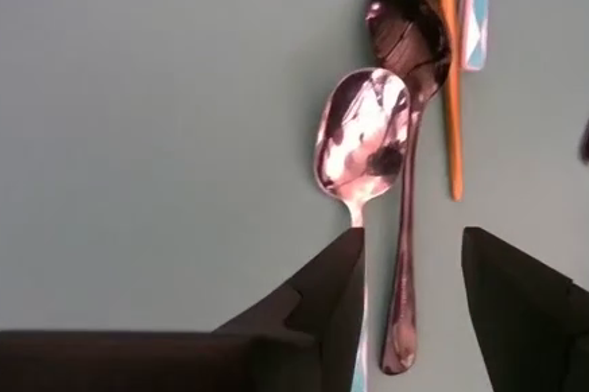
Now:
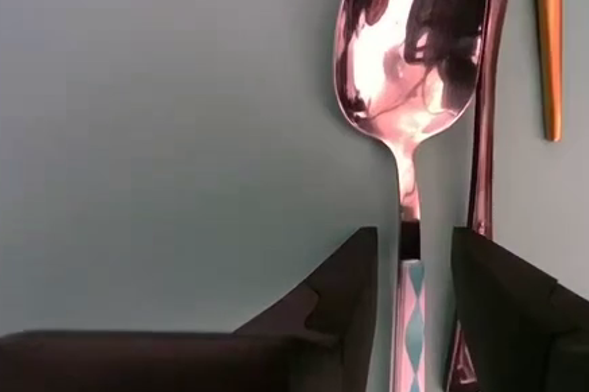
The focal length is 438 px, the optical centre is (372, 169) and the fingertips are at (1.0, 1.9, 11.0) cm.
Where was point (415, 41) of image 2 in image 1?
[362, 145]
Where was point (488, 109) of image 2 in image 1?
[409, 183]
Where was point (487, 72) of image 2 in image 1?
[408, 160]
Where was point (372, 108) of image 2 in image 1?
[337, 181]
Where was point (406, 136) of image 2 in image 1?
[357, 198]
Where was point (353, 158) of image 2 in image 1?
[322, 212]
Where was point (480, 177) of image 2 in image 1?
[405, 223]
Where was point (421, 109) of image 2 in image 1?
[368, 182]
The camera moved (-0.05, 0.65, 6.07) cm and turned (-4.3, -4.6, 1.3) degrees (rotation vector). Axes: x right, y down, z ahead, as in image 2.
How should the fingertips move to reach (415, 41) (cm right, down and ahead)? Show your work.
Match in image 1: (362, 145)
Lens distortion: small
Without the rotation = (362, 145) rotated by (4.3, 4.6, -1.3) degrees = (396, 112)
Parallax in y = 112 - 41 = 71 px
Pixels from centre = 112 - 169 = -57 px
Depth = (focal length * move down - pixels from centre * move ahead) / parallax = (438 * 0.65 - (-57) * 6.07) / 71 = (284.7 - (-345.99)) / 71 = 630.69 / 71 = 8.9 cm
Right of the camera = (x - centre x) * depth / focal length = (415 - 372) * 8.9 / 438 = 0.9 cm
Down from the camera = (y - centre y) * depth / focal length = (41 - 169) * 8.9 / 438 = -2.6 cm
Offset = (right, down, depth) - fingertips = (0.9, -2.6, 8.9) - (1.0, 1.9, 11.0) = (-0.1, -4.5, -2.1) cm
Is that point where the fingertips would close? no
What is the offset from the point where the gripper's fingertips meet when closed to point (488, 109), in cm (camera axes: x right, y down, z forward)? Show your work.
Match in image 1: (409, 183)
Lens distortion: small
Without the rotation = (409, 183) rotated by (4.3, 4.6, -1.3) degrees = (445, 149)
Parallax in x = 445 - 488 = -43 px
Pixels from centre = 445 - 372 = 73 px
Depth = (focal length * move right - pixels from centre * move ahead) / parallax = (438 * (-0.05) - 73 * 6.07) / (-43) = (-21.9 - 443.11) / (-43) = -465.01 / (-43) = 10.8 cm
Right of the camera = (x - centre x) * depth / focal length = (488 - 372) * 10.8 / 438 = 2.9 cm
Down from the camera = (y - centre y) * depth / focal length = (109 - 169) * 10.8 / 438 = -1.5 cm
Offset = (right, down, depth) - fingertips = (2.9, -1.5, 10.8) - (1.0, 1.9, 11.0) = (1.9, -3.4, -0.2) cm
Is that point where the fingertips would close? no
